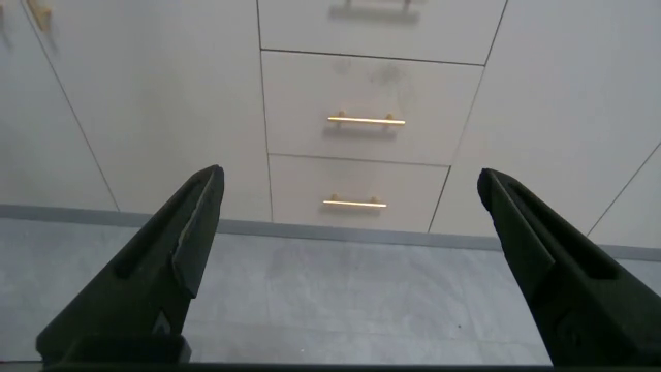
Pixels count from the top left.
**Question:** Guess how far point x=405, y=239 is from the lens.
**Answer:** 0.936 m

**Question:** Any idea how far point x=459, y=188 is from point x=405, y=239?
**Answer:** 0.222 m

**Question:** whether point x=459, y=188 is farther from the viewer than point x=262, y=14
Return a boolean.
**Answer:** true

**Question:** Guess how far point x=438, y=304 is from the lens.
**Answer:** 0.802 m

**Question:** how far away is point x=473, y=258 from the camera in this shot
**Answer:** 0.900 m

**Question:** Depth to point x=297, y=254, please.
**Answer:** 0.879 m

**Question:** At what distance from the camera does point x=481, y=42 appear?
**Answer:** 0.566 m

